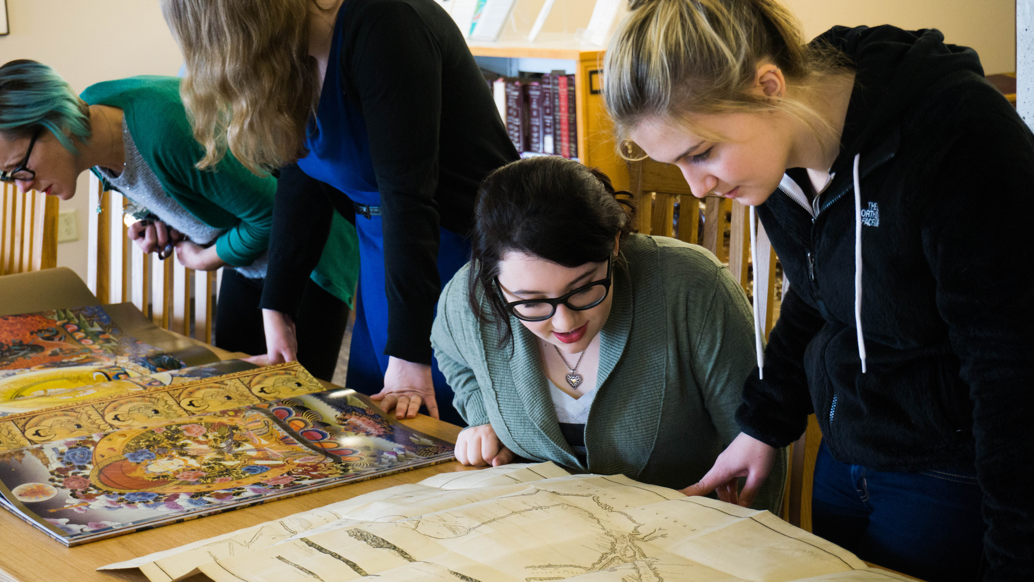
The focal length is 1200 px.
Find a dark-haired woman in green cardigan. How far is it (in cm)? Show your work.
Location: (592, 337)
Endpoints: (475, 225), (779, 508)
Span in the image = sqrt((779 - 475)^2 + (508 - 225)^2) = 415 px
True span: about 51.2 cm
Depth = focal length * true span / span in the image = 1200 * 51.2 / 415 = 148.0 cm
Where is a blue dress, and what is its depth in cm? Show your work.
Location: (360, 185)
Endpoints: (338, 14), (447, 421)
Span in the image = sqrt((447 - 338)^2 + (421 - 14)^2) = 421 px
True span: about 62.9 cm
Depth = focal length * true span / span in the image = 1200 * 62.9 / 421 = 179.3 cm
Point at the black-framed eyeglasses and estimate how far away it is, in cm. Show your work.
Location: (568, 300)
Endpoints: (507, 310), (609, 287)
Span in the image = sqrt((609 - 507)^2 + (310 - 287)^2) = 105 px
True span: about 12.3 cm
Depth = focal length * true span / span in the image = 1200 * 12.3 / 105 = 140.6 cm
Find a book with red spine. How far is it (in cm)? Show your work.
Location: (556, 109)
Endpoints: (556, 69), (556, 154)
Span in the image = 154 - 69 = 85 px
True span: about 20.8 cm
Depth = focal length * true span / span in the image = 1200 * 20.8 / 85 = 293.6 cm
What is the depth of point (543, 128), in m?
3.034
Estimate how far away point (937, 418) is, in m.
1.159
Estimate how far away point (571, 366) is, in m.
1.525
